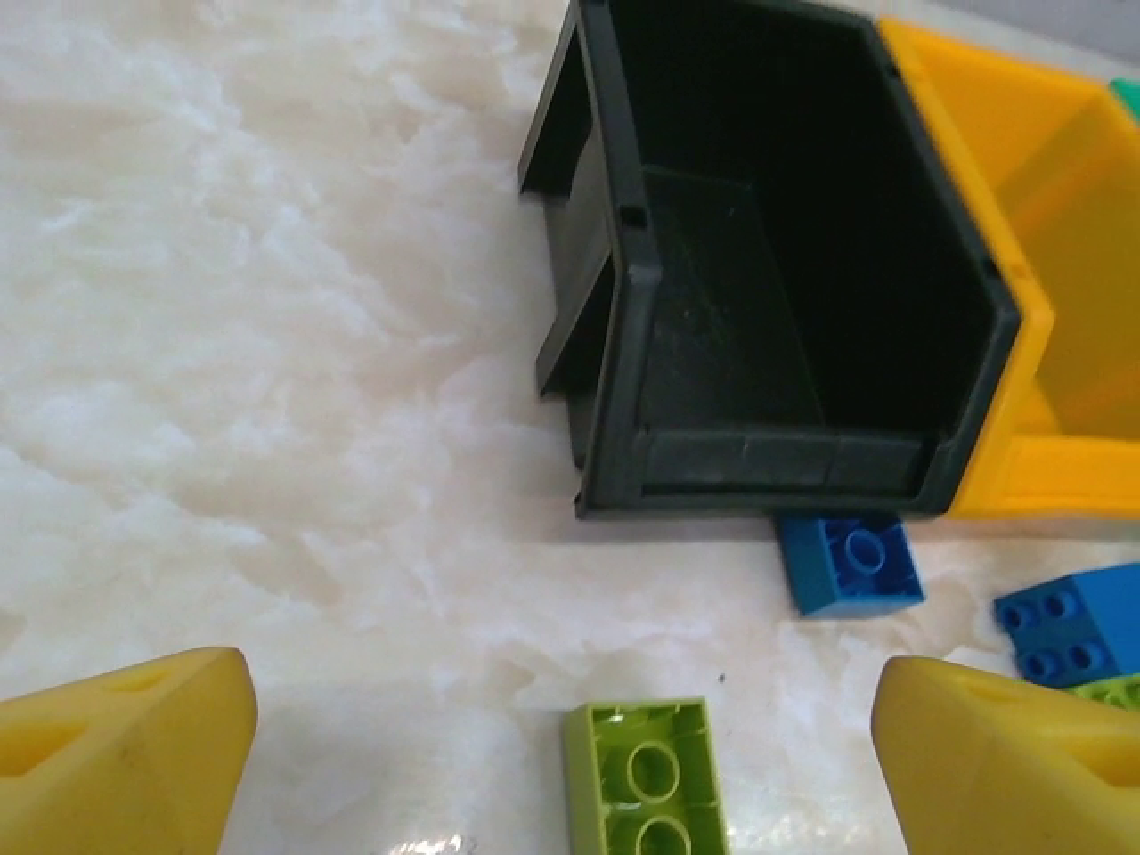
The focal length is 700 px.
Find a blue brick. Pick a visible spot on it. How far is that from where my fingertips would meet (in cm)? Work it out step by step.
Where the fingertips would meet: at (564, 689), depth ≈ 9.4 cm
Blue brick: at (1071, 624), depth ≈ 21.8 cm
Forward = object depth - fingertip depth = 21.8 - 9.4 = 12.4 cm
Right of the fingertips ≈ 16.1 cm
Down from the fingertips ≈ 2.6 cm
Total distance = √(forward² + right² + down²) = √(12.4² + 16.1² + 2.6²) = 20.5 cm
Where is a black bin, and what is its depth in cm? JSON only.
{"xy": [786, 328], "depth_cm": 27.6}
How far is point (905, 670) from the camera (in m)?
0.087
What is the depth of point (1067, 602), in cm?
21.7
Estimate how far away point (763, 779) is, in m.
0.192
